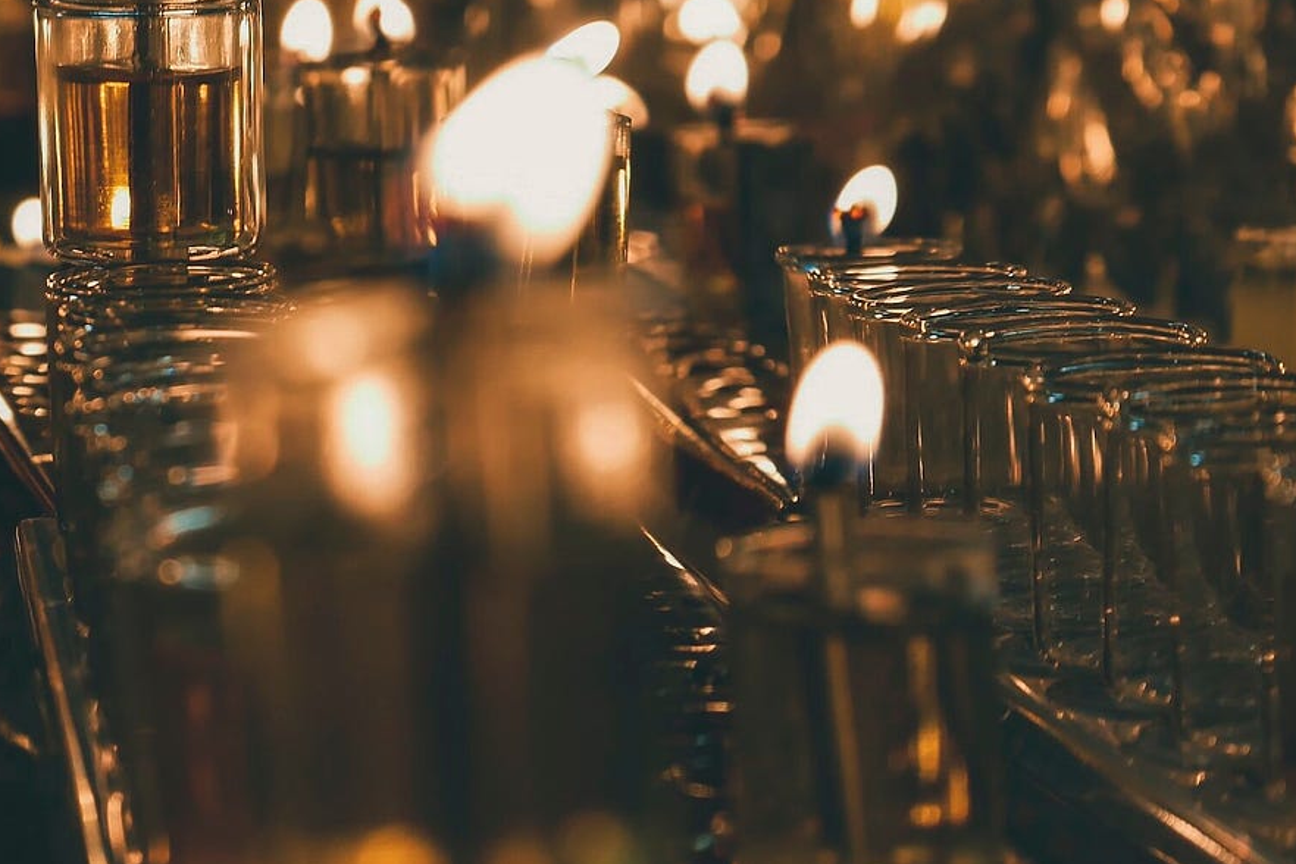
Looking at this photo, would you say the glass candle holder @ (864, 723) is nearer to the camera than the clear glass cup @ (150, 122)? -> yes
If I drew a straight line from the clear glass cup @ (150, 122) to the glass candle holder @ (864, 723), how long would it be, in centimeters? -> 31.7 cm
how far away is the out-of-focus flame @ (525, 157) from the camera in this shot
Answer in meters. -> 0.528 m
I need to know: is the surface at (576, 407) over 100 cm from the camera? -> no
